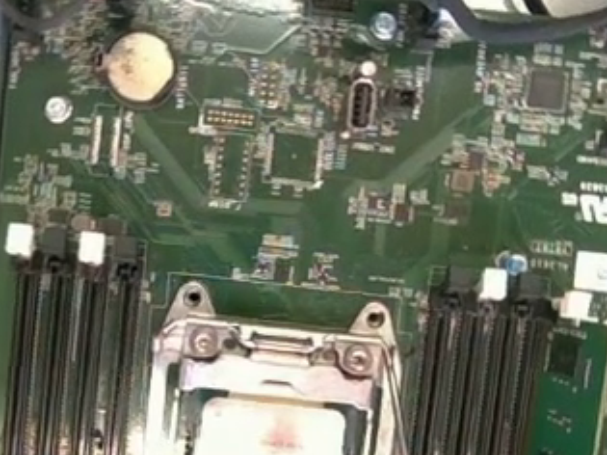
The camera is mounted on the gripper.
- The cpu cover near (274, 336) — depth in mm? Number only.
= 226
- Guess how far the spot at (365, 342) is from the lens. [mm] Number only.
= 230
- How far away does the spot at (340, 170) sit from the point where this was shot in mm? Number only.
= 235
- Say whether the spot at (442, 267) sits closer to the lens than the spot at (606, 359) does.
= No.
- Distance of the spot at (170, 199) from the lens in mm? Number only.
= 230
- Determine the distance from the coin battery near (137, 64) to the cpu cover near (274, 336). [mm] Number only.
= 89
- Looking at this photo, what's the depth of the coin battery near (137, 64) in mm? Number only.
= 223
